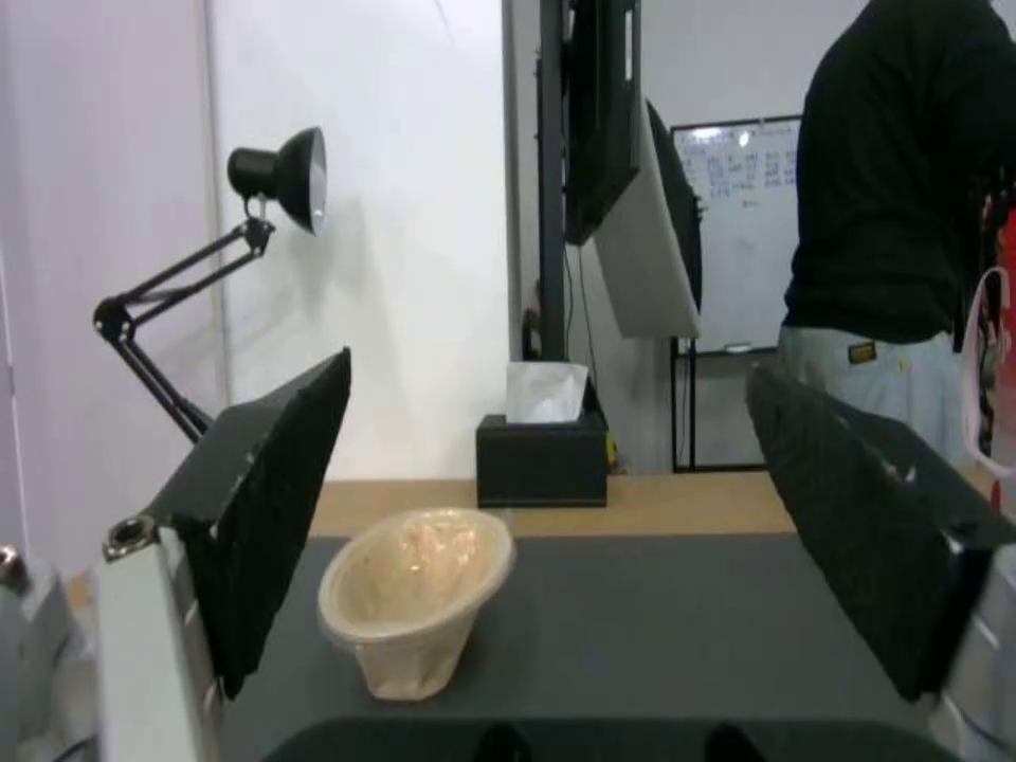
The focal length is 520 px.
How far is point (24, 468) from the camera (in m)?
0.982
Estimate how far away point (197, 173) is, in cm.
92.3
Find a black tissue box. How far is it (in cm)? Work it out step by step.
Position in the image: (530, 464)
Opposite edges: (476, 461), (606, 460)
Size in the image = sqrt((606 - 476)^2 + (461 - 460)^2) = 130 px
Real size ≈ 19.6 cm
Depth = focal length * real size / size in the image = 520 * 19.6 / 130 = 78.4 cm
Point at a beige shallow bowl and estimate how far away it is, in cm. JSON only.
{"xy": [403, 591], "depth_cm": 48.8}
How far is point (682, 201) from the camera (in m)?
1.885
